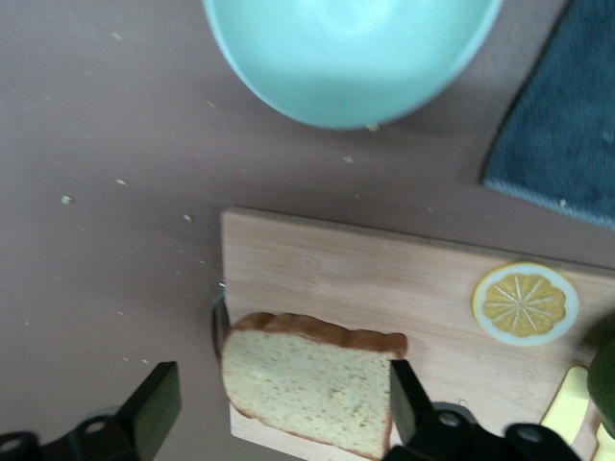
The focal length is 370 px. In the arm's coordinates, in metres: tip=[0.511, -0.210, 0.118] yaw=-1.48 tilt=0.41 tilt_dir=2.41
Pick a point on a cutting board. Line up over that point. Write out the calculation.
Cutting board: at (353, 278)
Going straight down, the gripper lands at: (339, 260)
Offset right in the picture ≈ 0.011 m
Offset up in the picture ≈ -0.012 m
Picture right, in the arm's axes = (cos(yaw), sin(yaw)) = (cos(-1.48), sin(-1.48)) = (0.091, -0.996)
Picture up, in the arm's axes = (-sin(yaw), cos(yaw)) = (0.996, 0.091)
Move = offset right × picture right + offset up × picture up = 0.011 × (0.091, -0.996) + (-0.012) × (0.996, 0.091) = (-0.011, -0.012) m
Target = tip + move = (0.511, -0.210) + (-0.011, -0.012) = (0.500, -0.222) m
Length of the move = √((-0.011)² + (-0.012)²) = 0.016 m
Lined up to begin with (within 0.02 m)? 0.016 < 0.02, so yes
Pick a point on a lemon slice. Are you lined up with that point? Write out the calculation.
Lemon slice: at (524, 303)
Going straight down, the gripper lands at: (339, 260)
Offset right in the picture ≈ 0.119 m
Offset up in the picture ≈ -0.012 m
Picture right, in the arm's axes = (cos(yaw), sin(yaw)) = (cos(-1.48), sin(-1.48)) = (0.091, -0.996)
Picture up, in the arm's axes = (-sin(yaw), cos(yaw)) = (0.996, 0.091)
Move = offset right × picture right + offset up × picture up = 0.119 × (0.091, -0.996) + (-0.012) × (0.996, 0.091) = (-0.001, -0.120) m
Target = tip + move = (0.511, -0.210) + (-0.001, -0.120) = (0.510, -0.330) m
Length of the move = √((-0.001)² + (-0.120)²) = 0.120 m
Lined up (within 0.02 m)? 0.120 ≥ 0.02, so no
